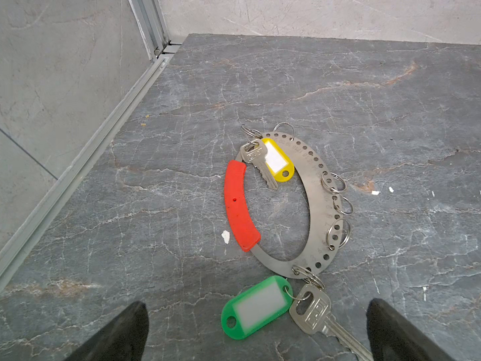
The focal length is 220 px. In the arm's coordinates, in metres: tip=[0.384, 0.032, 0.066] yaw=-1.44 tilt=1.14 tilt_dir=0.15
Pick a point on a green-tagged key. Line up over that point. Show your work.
Green-tagged key: at (263, 303)
Going straight down, the gripper lands at: (259, 338)
Gap right in the image ≈ 0.002 m
Gap up in the image ≈ 0.018 m
Image right, in the arm's axes = (cos(yaw), sin(yaw)) = (cos(-1.44), sin(-1.44)) = (0.130, -0.991)
Image up, in the arm's axes = (-sin(yaw), cos(yaw)) = (0.991, 0.130)
Move = gap right · image right + gap up · image up = 0.002 · (0.130, -0.991) + 0.018 · (0.991, 0.130) = (0.018, 0.000) m
Target = tip + move = (0.384, 0.032) + (0.018, 0.000) = (0.402, 0.032) m
Length of the move = √(0.018² + 0.000²) = 0.018 m
Lined up to begin with (within 0.02 m)? 0.018 < 0.02, so yes
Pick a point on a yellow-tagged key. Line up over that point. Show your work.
Yellow-tagged key: at (278, 163)
Going straight down, the gripper lands at: (259, 338)
Gap right in the image ≈ 0.020 m
Gap up in the image ≈ 0.127 m
Image right, in the arm's axes = (cos(yaw), sin(yaw)) = (cos(-1.44), sin(-1.44)) = (0.130, -0.991)
Image up, in the arm's axes = (-sin(yaw), cos(yaw)) = (0.991, 0.130)
Move = gap right · image right + gap up · image up = 0.020 · (0.130, -0.991) + 0.127 · (0.991, 0.130) = (0.128, -0.003) m
Target = tip + move = (0.384, 0.032) + (0.128, -0.003) = (0.512, 0.029) m
Length of the move = √(0.128² + (-0.003)²) = 0.128 m
Lined up to begin with (within 0.02 m)? 0.128 ≥ 0.02, so no
